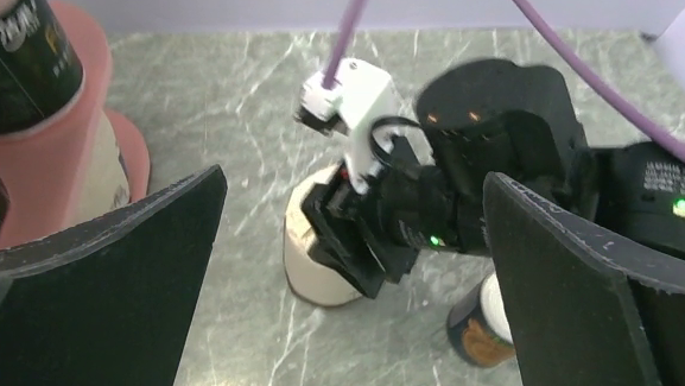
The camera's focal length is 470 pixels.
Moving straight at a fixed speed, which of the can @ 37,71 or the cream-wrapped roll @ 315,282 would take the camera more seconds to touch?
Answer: the cream-wrapped roll
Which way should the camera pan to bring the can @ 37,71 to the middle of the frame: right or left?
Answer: left
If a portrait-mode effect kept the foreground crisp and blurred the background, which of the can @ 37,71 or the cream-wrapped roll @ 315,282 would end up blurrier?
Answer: the cream-wrapped roll
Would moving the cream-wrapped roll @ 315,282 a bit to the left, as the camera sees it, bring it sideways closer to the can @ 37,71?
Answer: yes
